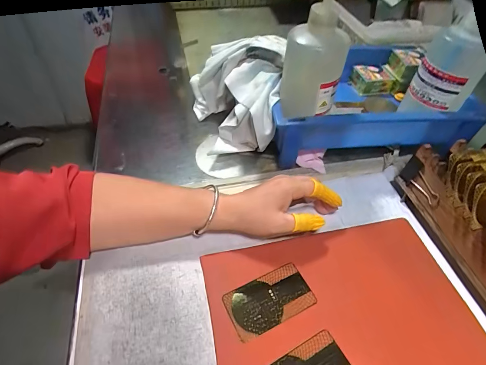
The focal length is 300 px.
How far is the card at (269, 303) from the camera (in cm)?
30.0
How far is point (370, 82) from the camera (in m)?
0.495
